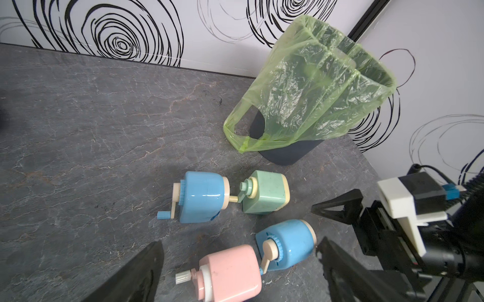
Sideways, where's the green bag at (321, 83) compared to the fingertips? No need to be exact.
12 centimeters to the right, approximately.
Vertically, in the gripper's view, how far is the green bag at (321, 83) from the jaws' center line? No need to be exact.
6 centimeters up in the tool frame.
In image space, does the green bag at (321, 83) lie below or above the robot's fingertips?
The green bag at (321, 83) appears above the robot's fingertips in the picture.
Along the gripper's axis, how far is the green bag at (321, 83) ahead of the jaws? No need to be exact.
The green bag at (321, 83): 20 centimeters.
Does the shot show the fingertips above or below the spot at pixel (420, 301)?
The fingertips appear above the spot at pixel (420, 301) in the shot.
